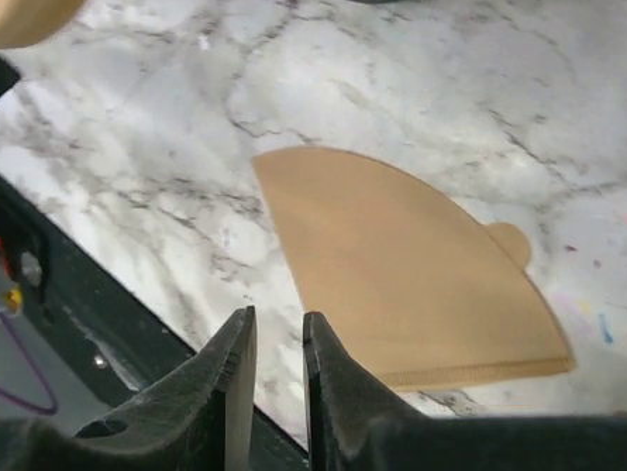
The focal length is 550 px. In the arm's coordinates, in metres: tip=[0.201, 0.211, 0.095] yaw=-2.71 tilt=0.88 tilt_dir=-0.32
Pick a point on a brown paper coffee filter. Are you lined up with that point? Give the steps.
Brown paper coffee filter: at (424, 296)
Where the gripper would land if lowered vertically: (433, 248)
Offset right in the picture: about -0.003 m
Offset up in the picture: about -0.021 m
Picture right, in the arm's axes = (cos(yaw), sin(yaw)) = (cos(-2.71), sin(-2.71)) = (-0.908, -0.418)
Picture up, in the arm's axes = (-sin(yaw), cos(yaw)) = (0.418, -0.908)
Move = offset right * picture right + offset up * picture up = -0.003 * (-0.908, -0.418) + (-0.021) * (0.418, -0.908) = (-0.006, 0.020) m
Goal = tip + move = (0.201, 0.211) + (-0.006, 0.020) = (0.195, 0.231) m
Distance to move = sqrt((-0.006)^2 + 0.020^2) = 0.021 m
Lined up (within 0.02 m)? 0.021 >= 0.02, so no
